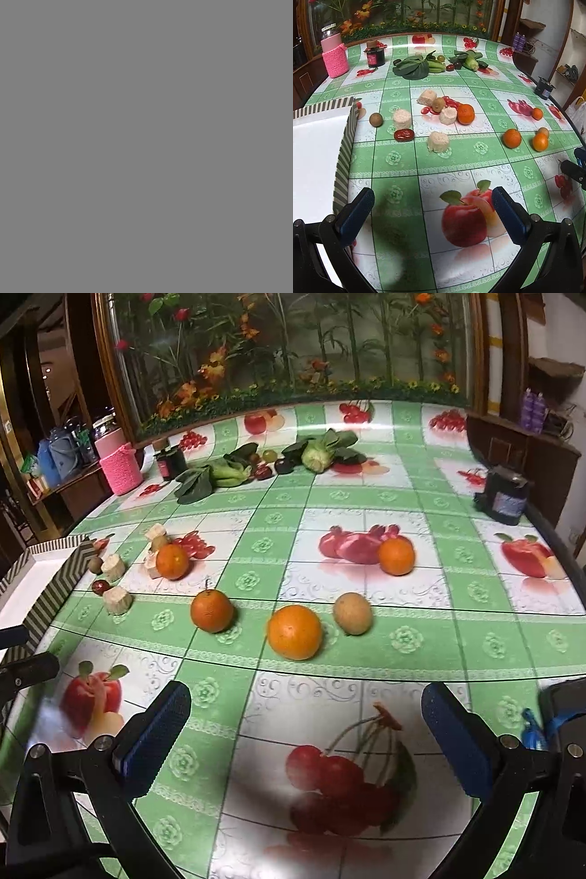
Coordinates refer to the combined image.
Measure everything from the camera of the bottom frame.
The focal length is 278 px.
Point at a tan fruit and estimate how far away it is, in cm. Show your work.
Position in the image: (353, 613)
Endpoints: (343, 594), (362, 634)
Size in pixels = sqrt((362 - 343)^2 + (634 - 594)^2) = 44 px
Physical size: about 2.9 cm
Depth = focal length * physical size / size in pixels = 278 * 2.9 / 44 = 18.3 cm
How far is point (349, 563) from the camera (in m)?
0.234
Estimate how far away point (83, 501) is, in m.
1.183
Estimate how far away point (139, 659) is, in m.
0.188
